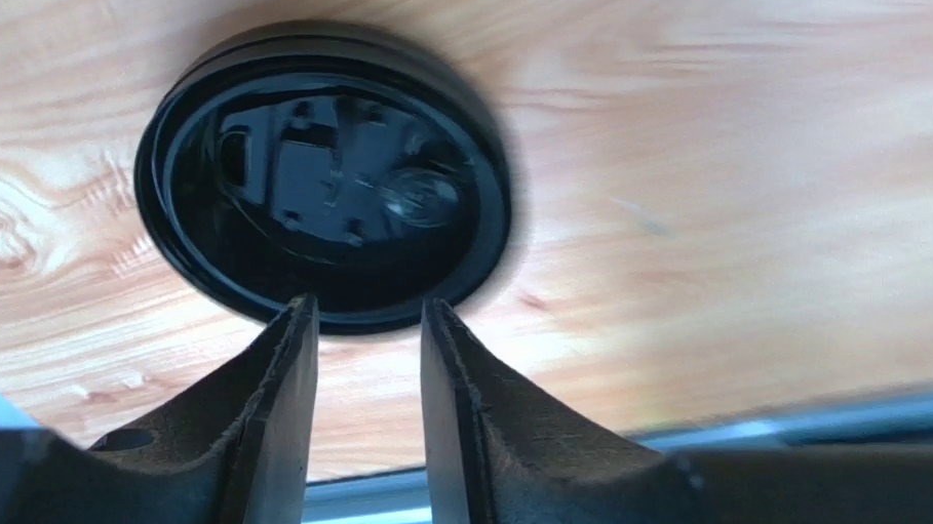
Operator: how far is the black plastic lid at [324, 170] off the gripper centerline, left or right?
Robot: left by 1.2 centimeters
